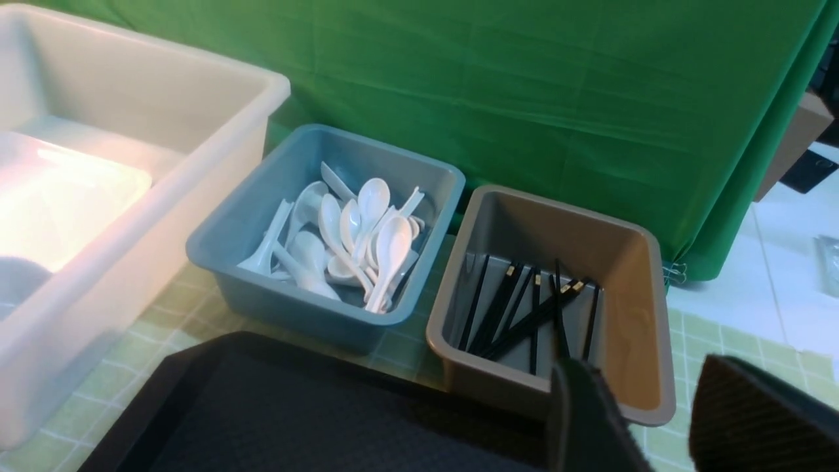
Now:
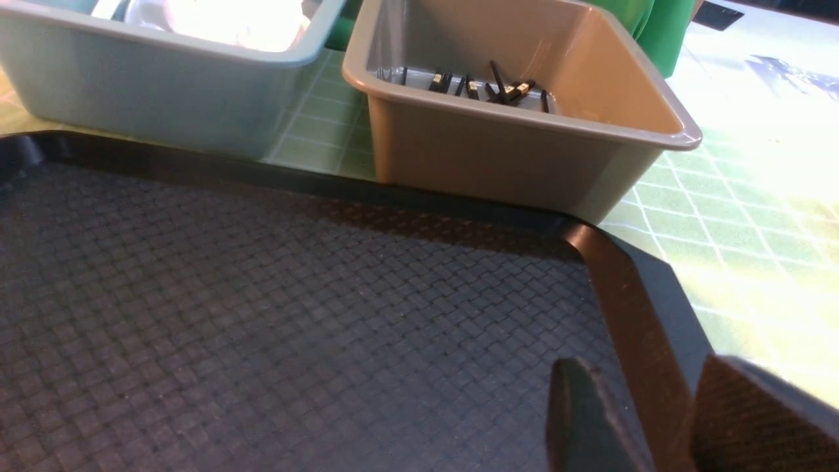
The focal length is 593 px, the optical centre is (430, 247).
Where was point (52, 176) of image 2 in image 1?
[238, 361]
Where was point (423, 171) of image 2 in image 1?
[474, 392]
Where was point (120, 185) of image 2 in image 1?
[278, 375]
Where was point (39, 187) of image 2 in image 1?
[230, 373]
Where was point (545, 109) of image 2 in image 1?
[592, 307]
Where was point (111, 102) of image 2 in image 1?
[279, 314]
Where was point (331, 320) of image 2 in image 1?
out of view
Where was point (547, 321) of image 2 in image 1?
out of view
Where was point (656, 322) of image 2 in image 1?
out of view
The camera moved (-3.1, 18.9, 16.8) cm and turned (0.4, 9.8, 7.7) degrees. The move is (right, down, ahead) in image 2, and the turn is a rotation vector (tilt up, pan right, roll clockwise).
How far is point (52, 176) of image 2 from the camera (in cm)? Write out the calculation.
Match in image 1: (238, 361)
Lens distortion: small
With the camera's turn undone = (238, 361) rotated by (-0.4, -9.8, -7.7) degrees = (137, 407)
Disparity in y = 407 - 176 = 231 px
Pixels from centre = 407 - 247 = 160 px
Depth = (focal length × move down - pixels from centre × move ahead) / disparity = (593 × 18.9 - 160 × 16.8) / 231 = (11207.7 - 2688) / 231 = 8519.7 / 231 = 36.9 cm
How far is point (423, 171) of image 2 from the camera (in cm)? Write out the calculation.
Match in image 1: (474, 392)
Lens distortion: small
With the camera's turn undone = (474, 392) rotated by (-0.4, -9.8, -7.7) degrees = (392, 396)
Disparity in y = 396 - 171 = 225 px
Pixels from centre = 396 - 247 = 149 px
Depth = (focal length × move down - pixels from centre × move ahead) / disparity = (593 × 18.9 - 149 × 16.8) / 225 = (11207.7 - 2503.2) / 225 = 8704.5 / 225 = 38.7 cm
